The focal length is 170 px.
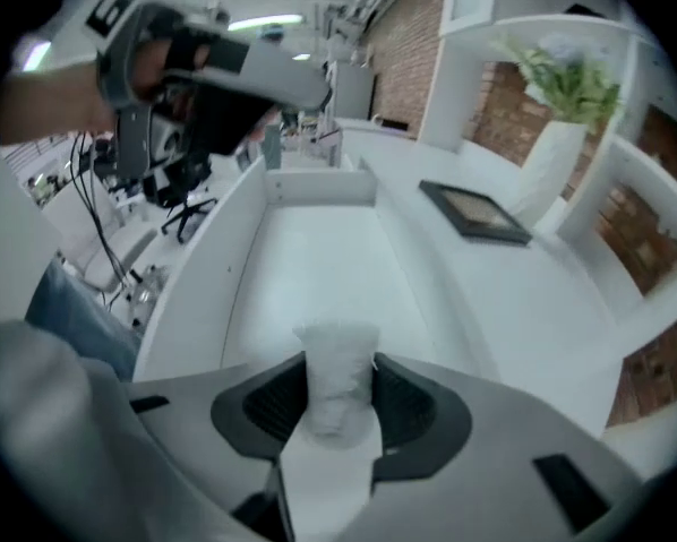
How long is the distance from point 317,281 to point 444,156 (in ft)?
2.119

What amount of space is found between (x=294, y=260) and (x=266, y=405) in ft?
0.768

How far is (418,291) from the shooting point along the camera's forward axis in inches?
9.43

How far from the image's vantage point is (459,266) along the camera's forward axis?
127mm

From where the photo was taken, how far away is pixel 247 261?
27.5 centimetres

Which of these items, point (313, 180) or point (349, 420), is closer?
point (349, 420)

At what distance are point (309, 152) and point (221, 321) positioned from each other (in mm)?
3516

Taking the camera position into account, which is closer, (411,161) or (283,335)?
(283,335)

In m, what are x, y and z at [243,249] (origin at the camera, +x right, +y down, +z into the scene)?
(-0.160, -0.036, 0.268)

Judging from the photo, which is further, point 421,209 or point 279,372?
point 421,209

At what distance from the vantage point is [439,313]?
191mm

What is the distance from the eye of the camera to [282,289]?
24.5 cm

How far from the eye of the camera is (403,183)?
23.3cm

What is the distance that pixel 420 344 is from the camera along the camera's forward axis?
20.1 cm

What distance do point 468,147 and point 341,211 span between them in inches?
29.60

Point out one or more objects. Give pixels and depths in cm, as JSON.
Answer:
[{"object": "open drawer", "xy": [314, 258], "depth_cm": 28.7}]

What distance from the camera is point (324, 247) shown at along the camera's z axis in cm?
30.7

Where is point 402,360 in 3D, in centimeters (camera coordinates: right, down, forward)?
(3.9, 5.5, 9.4)
